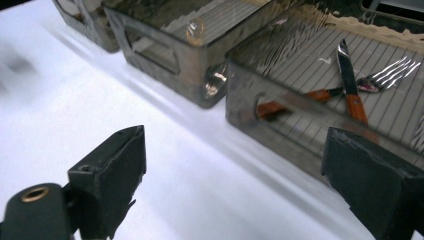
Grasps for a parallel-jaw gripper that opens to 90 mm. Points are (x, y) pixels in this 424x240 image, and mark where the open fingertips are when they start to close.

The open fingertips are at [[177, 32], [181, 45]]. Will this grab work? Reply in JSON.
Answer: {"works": false, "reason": "misses"}

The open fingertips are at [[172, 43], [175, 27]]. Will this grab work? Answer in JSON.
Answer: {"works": false, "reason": "misses"}

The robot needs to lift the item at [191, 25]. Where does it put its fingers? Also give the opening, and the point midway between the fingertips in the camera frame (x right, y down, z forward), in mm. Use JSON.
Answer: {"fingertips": [[183, 41], [205, 25]], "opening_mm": 52, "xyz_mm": [-25, -130, 324]}

